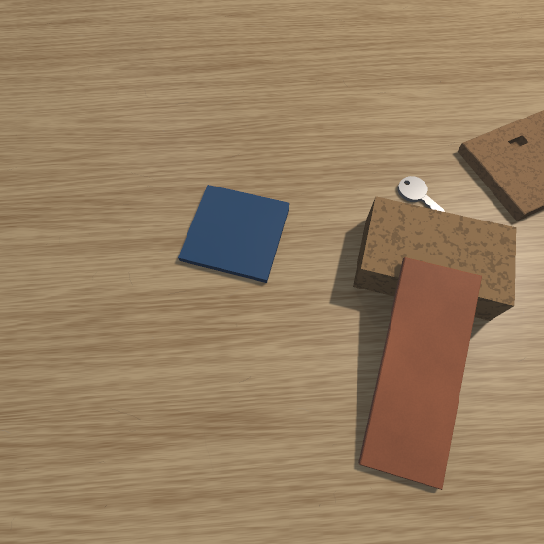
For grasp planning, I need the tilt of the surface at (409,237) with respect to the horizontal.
0°
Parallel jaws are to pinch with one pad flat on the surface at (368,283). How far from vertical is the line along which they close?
90°
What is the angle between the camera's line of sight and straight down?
24°
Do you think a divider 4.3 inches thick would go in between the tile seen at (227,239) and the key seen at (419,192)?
no
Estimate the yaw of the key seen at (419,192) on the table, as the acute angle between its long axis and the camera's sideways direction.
32°
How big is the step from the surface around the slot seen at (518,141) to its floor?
0.2 inches
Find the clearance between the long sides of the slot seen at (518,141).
0.3 inches
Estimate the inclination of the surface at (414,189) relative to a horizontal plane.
1°
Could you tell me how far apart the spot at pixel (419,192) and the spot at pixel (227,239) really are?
5.4 inches
